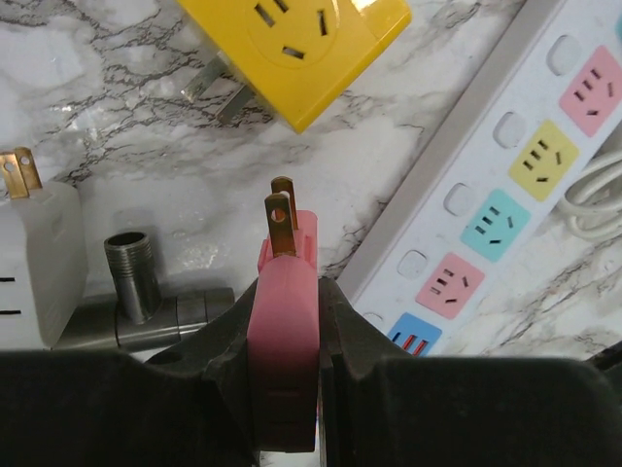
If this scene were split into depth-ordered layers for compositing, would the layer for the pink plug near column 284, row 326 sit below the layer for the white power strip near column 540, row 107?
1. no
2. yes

1.

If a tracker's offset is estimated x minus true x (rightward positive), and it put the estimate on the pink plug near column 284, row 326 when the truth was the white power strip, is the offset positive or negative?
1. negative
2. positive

1.

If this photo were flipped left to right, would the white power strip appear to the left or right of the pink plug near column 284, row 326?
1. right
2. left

2.

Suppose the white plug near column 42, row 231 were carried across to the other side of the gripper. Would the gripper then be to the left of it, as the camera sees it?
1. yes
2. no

1.

